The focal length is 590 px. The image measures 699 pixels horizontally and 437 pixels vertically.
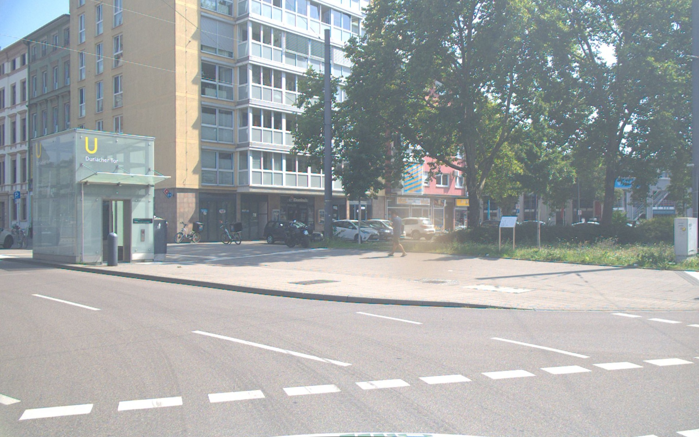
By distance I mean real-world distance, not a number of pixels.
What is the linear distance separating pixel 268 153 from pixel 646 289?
30.6m

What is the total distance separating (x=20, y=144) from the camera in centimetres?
5426

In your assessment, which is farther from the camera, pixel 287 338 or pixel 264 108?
pixel 264 108

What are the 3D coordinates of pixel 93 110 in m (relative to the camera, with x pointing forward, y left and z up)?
(43.84, 19.54, 7.44)

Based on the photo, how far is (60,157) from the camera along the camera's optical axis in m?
20.0

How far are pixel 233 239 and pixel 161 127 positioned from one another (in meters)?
9.02

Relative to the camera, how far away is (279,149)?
40374mm

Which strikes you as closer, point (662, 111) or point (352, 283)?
point (352, 283)

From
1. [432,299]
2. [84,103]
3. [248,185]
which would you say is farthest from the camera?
[84,103]

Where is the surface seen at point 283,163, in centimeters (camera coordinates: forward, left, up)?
(4081, 501, 340)

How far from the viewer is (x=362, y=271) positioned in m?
17.0

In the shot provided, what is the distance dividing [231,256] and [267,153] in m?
19.0

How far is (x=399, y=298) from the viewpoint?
444 inches

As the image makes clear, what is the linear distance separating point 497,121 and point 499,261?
23.9 meters

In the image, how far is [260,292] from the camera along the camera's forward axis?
40.6 feet

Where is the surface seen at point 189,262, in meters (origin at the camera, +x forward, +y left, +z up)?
(19.79, 5.58, -1.53)

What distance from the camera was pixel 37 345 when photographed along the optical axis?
6.75 meters

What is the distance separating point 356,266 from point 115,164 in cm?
901

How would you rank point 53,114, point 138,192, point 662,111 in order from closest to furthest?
point 138,192 < point 662,111 < point 53,114

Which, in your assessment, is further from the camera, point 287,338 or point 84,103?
point 84,103

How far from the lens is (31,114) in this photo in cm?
5258

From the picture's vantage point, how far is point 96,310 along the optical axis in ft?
31.4

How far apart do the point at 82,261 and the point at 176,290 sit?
27.4ft
